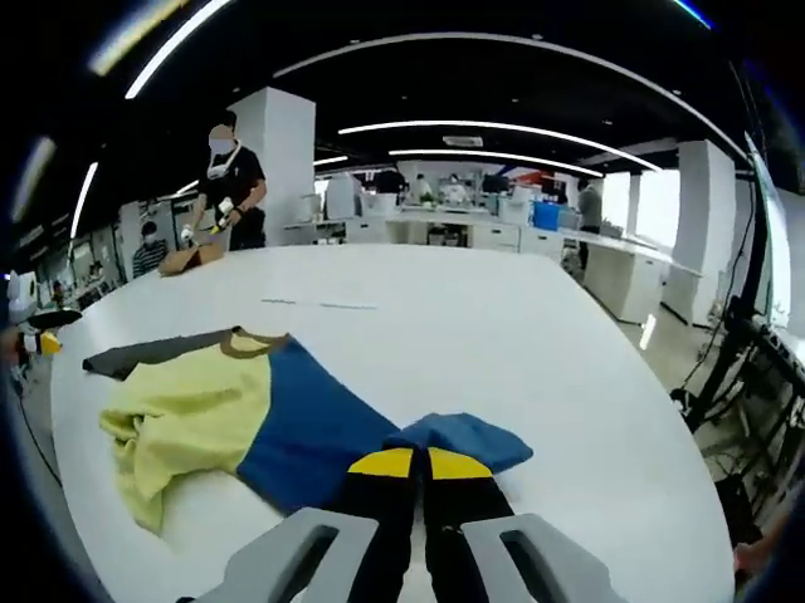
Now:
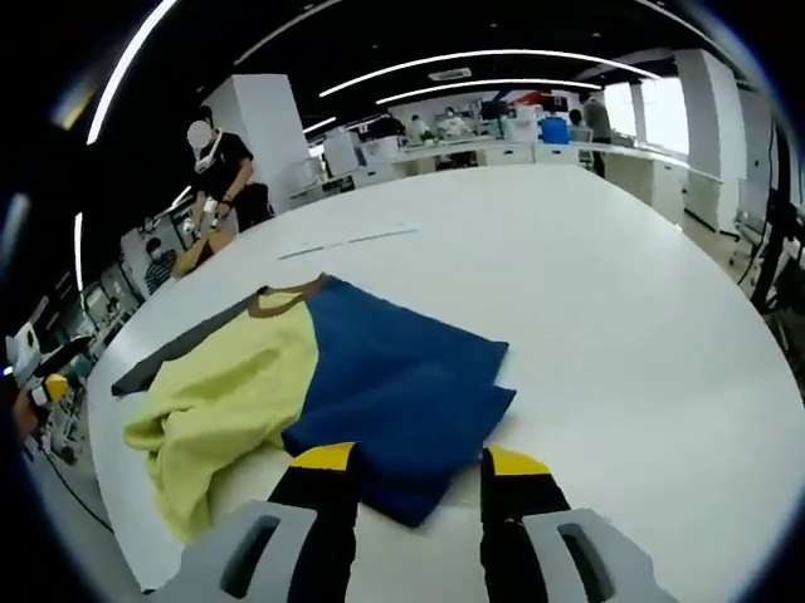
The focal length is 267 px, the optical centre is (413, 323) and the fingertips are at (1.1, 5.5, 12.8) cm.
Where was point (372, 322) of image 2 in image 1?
[316, 391]
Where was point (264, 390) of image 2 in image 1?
[223, 422]
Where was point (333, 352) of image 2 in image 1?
[281, 408]
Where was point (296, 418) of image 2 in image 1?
[243, 455]
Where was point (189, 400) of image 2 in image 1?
[161, 408]
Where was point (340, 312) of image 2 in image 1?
[293, 374]
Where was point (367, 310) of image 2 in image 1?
[315, 380]
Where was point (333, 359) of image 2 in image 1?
[279, 415]
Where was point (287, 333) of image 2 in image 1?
[249, 379]
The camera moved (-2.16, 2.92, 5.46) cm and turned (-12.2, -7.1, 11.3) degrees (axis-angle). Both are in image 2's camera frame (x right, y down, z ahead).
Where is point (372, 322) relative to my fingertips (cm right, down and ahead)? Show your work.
Match in image 1: (316, 391)
Lens distortion: too large to triangulate
Depth by eye ~ 22.8 cm
Right of the camera = (x - centre x) * depth / focal length = (372 - 413) * 22.8 / 267 = -3.5 cm
Down from the camera = (y - centre y) * depth / focal length = (322 - 323) * 22.8 / 267 = -0.1 cm
Offset = (right, down, depth) - fingertips = (-3.5, -0.1, 22.8) - (1.1, 5.5, 12.8) = (-4.6, -5.6, 10.0) cm
Between the fingers? no
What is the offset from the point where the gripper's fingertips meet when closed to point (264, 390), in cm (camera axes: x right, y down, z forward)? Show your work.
Match in image 1: (223, 422)
Lens distortion: too large to triangulate
Depth by eye ~ 19.1 cm
Right of the camera ~ -12.3 cm
Down from the camera ~ 5.5 cm
Offset = (right, down, depth) - fingertips = (-12.3, 5.5, 19.1) - (1.1, 5.5, 12.8) = (-13.4, 0.0, 6.3) cm
Between the fingers? no
